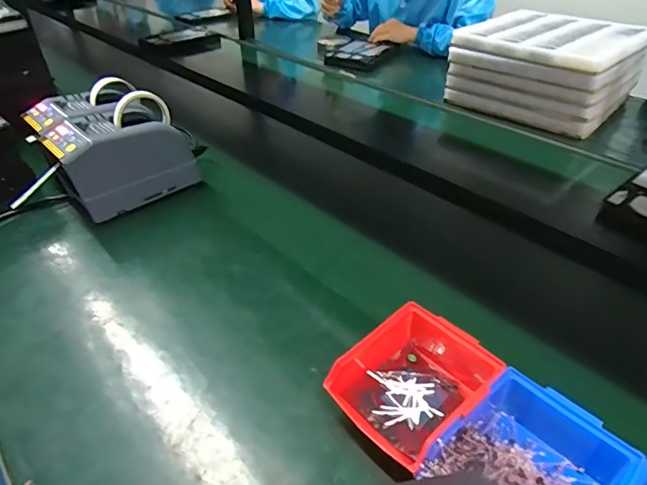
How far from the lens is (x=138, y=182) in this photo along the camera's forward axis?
73.4cm

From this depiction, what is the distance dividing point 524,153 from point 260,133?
949 millimetres

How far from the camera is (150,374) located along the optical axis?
1.669 feet

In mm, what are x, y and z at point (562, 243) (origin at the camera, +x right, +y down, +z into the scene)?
(607, 2, 1143)

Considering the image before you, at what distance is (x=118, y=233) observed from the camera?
71.1 centimetres

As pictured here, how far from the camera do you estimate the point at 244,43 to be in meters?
1.50

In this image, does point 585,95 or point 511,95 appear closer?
point 585,95

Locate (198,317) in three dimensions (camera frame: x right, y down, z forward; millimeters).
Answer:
(-161, 96, 578)

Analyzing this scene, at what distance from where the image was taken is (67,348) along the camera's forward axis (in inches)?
21.24

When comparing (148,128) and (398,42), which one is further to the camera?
(398,42)

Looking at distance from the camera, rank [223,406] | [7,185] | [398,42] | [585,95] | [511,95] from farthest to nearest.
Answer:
[398,42], [511,95], [585,95], [7,185], [223,406]

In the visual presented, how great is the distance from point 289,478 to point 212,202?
454mm

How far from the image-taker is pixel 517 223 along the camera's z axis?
120.5cm

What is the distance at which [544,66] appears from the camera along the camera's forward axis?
953 millimetres

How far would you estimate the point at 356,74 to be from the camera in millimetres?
1236

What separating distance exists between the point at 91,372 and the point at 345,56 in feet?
3.70

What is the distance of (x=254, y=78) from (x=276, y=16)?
0.28 metres

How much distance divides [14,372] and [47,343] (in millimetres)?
45

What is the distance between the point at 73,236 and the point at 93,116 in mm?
202

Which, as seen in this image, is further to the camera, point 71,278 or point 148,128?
point 148,128

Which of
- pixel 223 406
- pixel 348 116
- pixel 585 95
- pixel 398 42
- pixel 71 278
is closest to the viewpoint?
pixel 223 406

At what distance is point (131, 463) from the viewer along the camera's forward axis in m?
0.43

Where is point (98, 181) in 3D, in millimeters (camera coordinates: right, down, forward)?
(-344, -94, 689)
